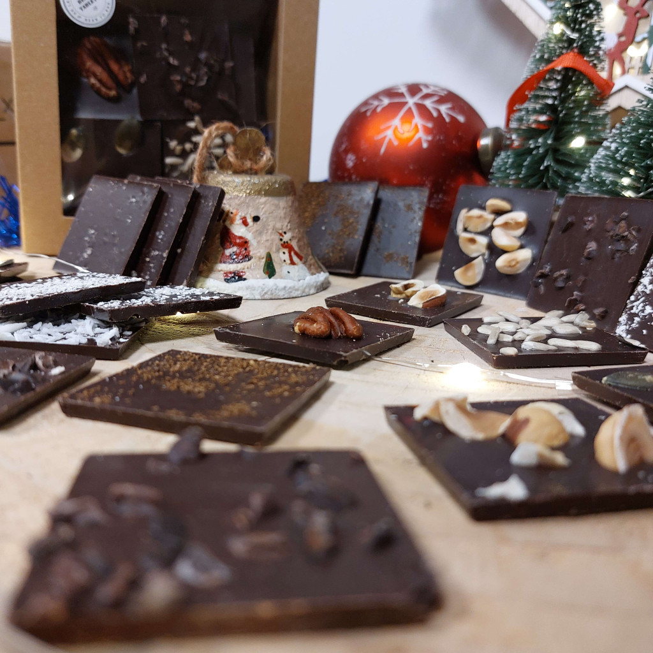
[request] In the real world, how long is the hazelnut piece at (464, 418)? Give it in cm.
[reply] In the real world, the longest dimension of the hazelnut piece at (464, 418) is about 1.5 centimeters.
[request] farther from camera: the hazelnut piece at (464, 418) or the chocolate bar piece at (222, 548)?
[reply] Measured from the camera, the farther of the hazelnut piece at (464, 418) and the chocolate bar piece at (222, 548) is the hazelnut piece.
